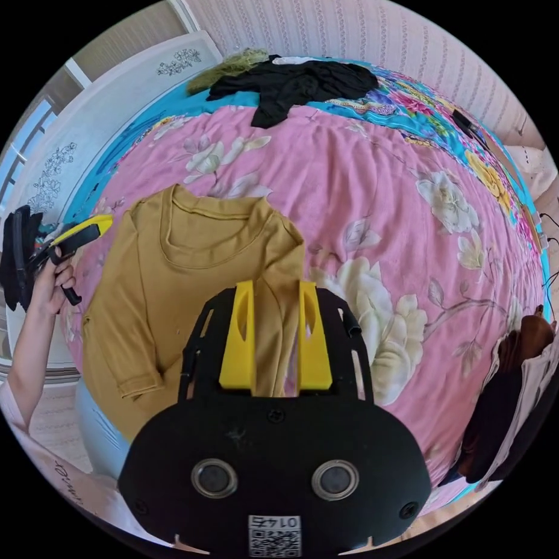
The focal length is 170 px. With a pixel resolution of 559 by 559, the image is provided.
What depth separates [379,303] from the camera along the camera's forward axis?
153 mm

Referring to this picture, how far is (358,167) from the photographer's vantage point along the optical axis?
17.8 cm

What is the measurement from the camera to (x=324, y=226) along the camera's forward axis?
0.179 meters

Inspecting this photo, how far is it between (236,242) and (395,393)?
0.242m

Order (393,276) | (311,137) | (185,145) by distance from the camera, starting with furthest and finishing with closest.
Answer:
(185,145)
(311,137)
(393,276)

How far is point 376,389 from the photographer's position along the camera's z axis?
0.433ft

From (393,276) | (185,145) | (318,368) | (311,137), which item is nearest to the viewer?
(318,368)

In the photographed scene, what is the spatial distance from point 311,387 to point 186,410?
0.153 ft

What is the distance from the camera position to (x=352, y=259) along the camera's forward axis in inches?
6.53

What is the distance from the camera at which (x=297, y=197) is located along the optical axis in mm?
188

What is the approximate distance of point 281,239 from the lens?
0.177m

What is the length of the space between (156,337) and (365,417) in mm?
240

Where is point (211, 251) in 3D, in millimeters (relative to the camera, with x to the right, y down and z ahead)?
(-82, -34, 195)

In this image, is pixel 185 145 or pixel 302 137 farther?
pixel 185 145

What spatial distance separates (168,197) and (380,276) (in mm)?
312

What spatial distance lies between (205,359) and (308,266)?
0.458ft

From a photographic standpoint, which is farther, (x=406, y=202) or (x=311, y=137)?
(x=311, y=137)

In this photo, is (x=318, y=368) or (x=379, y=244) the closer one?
(x=318, y=368)

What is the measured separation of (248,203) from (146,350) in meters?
0.234

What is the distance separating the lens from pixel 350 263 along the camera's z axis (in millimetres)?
165

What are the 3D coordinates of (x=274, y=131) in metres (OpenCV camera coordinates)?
(-0.006, -0.239, 0.212)

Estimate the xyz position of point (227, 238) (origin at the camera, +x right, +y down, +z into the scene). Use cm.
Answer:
(-6.2, -4.9, 19.5)

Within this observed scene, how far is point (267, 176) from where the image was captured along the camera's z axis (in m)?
0.196
